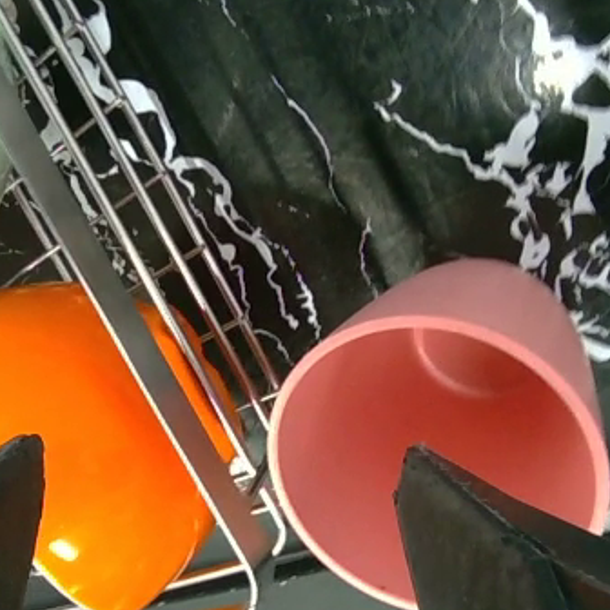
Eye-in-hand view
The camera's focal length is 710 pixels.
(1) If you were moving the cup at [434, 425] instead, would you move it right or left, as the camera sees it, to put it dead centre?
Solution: left
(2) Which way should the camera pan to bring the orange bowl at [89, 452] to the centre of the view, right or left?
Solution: left
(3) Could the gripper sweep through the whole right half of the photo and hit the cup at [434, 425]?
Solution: yes
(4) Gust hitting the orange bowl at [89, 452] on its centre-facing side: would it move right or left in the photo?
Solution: left
